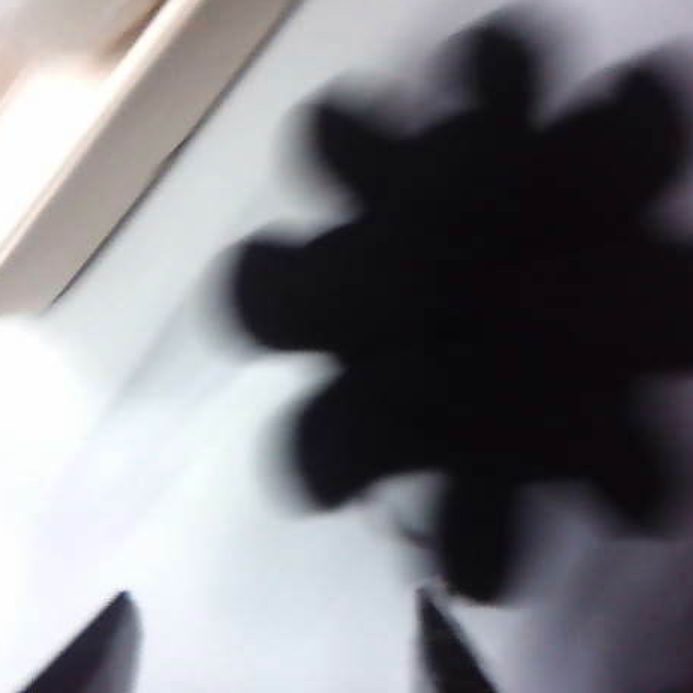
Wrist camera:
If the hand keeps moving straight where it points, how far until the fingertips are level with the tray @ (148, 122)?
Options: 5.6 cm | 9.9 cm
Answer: 9.9 cm
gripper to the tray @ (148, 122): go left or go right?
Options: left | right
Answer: left
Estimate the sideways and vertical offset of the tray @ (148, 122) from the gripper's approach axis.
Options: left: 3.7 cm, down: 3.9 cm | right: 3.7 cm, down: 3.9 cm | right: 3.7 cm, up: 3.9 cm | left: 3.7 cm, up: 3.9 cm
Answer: left: 3.7 cm, up: 3.9 cm
